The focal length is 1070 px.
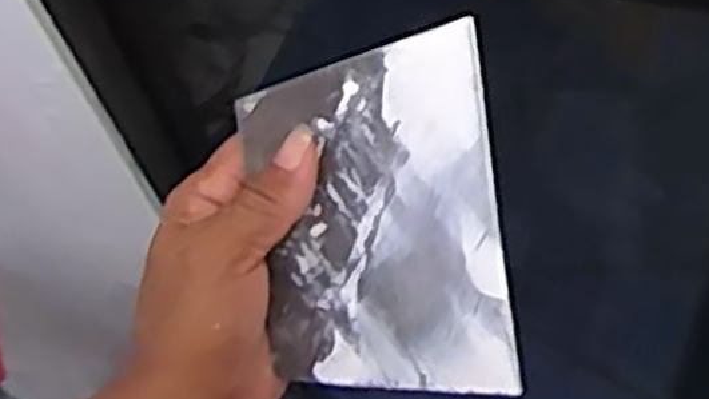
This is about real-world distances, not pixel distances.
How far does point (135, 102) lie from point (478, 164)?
2.280 feet

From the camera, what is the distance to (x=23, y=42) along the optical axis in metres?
1.088

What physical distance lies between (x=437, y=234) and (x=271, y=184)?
6.9 centimetres

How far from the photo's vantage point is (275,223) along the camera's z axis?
41.1 cm

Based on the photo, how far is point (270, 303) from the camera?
0.442 m

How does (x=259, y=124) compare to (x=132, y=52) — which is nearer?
(x=259, y=124)

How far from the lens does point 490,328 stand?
43.1cm

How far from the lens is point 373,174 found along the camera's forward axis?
0.432 m

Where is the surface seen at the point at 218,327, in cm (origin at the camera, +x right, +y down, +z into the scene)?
(-5.0, 4.7, 40.2)

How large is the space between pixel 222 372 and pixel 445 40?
0.155m

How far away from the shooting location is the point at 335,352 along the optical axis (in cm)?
44.1

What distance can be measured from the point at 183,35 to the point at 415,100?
635mm

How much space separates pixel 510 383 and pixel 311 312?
86 millimetres

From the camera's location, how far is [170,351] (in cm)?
40.2

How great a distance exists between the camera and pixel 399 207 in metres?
0.432

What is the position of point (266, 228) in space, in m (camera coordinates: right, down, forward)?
(-0.033, 0.011, 0.409)

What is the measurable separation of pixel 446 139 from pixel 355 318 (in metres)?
0.082

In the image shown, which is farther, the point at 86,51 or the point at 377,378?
the point at 86,51

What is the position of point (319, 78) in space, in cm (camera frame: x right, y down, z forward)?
(-1.4, -4.9, 42.8)

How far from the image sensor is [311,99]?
1.418ft
